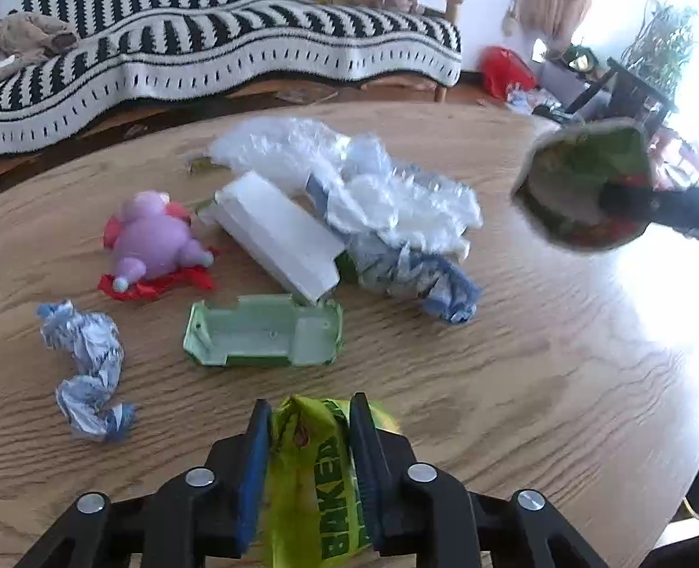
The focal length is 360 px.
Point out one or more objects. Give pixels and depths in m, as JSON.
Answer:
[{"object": "toy", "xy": [156, 236], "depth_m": 0.191}, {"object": "tray", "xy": [264, 332], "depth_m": 0.179}, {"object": "table", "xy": [542, 360], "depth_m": 0.209}, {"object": "foam block", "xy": [277, 230], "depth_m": 0.205}]

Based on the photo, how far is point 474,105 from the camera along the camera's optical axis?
175.3 centimetres

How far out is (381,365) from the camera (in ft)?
0.632

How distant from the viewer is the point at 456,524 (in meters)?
0.057

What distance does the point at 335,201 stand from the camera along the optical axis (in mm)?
213

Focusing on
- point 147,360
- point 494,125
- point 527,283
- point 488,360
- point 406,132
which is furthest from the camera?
point 494,125

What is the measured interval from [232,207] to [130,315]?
0.092 metres

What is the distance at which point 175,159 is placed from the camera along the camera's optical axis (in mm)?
306

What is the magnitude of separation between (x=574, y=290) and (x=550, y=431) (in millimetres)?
131

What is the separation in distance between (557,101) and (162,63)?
249.3 cm

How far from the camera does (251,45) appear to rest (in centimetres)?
75.7

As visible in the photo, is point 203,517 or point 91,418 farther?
point 91,418

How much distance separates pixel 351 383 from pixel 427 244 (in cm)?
11.1

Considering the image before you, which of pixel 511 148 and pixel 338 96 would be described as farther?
pixel 338 96

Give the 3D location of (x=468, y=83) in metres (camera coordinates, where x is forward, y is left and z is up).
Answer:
(2.014, -0.803, 1.310)

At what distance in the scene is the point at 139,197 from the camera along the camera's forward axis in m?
0.200

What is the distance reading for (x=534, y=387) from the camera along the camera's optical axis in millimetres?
195

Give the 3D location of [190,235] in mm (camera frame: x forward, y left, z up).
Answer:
(207, 97, 32)
